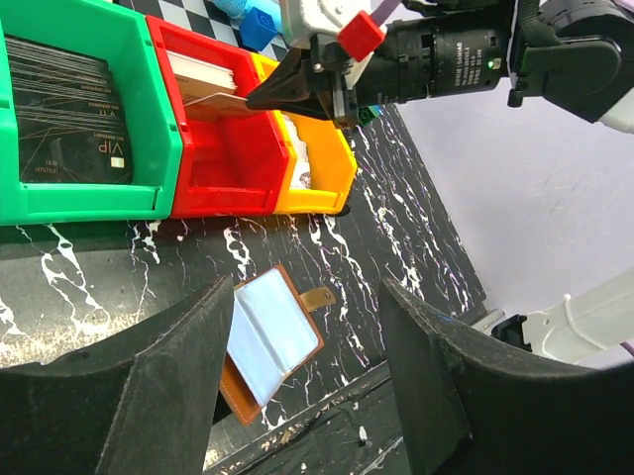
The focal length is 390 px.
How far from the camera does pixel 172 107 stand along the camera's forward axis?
12.80 inches

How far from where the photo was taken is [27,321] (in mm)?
263

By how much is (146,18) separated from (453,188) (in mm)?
680

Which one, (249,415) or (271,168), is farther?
(271,168)

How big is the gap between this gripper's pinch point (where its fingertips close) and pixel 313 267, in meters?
0.331

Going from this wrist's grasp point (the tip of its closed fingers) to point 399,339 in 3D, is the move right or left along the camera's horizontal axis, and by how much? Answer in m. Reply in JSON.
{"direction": "right", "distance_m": 0.029}

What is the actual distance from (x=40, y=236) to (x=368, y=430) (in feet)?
1.234

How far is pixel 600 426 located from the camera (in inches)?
1.65

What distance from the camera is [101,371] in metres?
0.058

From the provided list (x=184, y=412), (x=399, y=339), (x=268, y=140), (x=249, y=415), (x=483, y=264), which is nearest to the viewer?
(x=184, y=412)

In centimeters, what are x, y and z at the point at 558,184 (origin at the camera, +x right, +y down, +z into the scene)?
(45.8, -10.4, 70.8)

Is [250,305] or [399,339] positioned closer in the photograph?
[399,339]

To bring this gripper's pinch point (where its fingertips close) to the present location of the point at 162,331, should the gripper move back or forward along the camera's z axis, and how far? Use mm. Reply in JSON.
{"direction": "back", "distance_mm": 59}

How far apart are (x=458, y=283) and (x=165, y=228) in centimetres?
56.4

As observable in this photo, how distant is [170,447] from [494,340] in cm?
7.6

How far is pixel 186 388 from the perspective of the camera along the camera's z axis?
9.5 cm

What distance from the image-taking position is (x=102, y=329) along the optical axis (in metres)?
0.293

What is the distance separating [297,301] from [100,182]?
226 mm

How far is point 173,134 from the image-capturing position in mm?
313

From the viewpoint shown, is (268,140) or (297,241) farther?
(297,241)

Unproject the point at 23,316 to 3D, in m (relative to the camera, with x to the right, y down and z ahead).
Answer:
(-0.197, 0.052, 0.263)

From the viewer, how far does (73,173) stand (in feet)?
1.032

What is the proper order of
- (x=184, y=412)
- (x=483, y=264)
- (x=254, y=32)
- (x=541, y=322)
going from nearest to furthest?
(x=184, y=412), (x=541, y=322), (x=254, y=32), (x=483, y=264)

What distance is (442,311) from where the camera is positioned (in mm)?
649

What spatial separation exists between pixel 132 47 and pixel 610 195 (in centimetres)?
75.1

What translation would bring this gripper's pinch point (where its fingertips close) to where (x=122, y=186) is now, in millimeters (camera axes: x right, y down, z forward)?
(-145, -61, 154)

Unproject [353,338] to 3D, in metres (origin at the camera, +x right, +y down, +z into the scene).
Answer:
(0.053, 0.121, 0.476)
